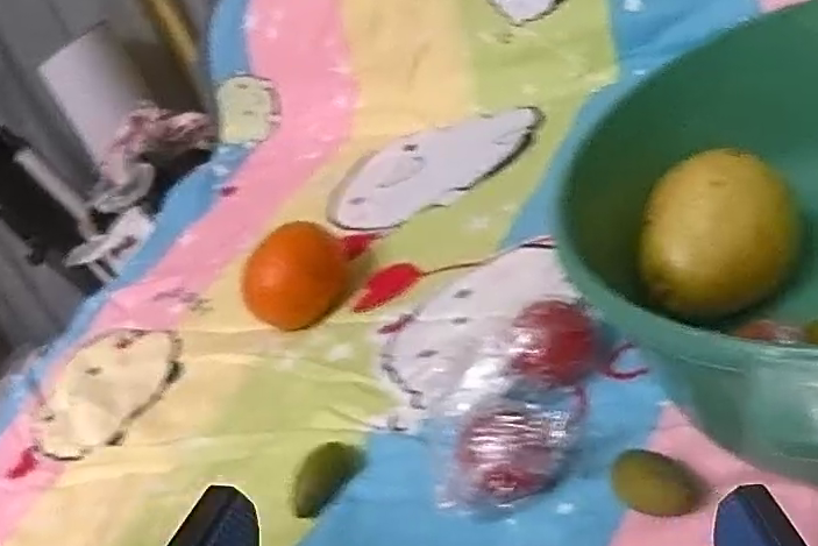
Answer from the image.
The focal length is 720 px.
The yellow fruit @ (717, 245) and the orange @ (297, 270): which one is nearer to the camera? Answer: the yellow fruit
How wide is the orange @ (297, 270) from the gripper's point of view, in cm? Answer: 6.4 cm
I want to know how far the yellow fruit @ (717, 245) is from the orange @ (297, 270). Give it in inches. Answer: 9.4 in
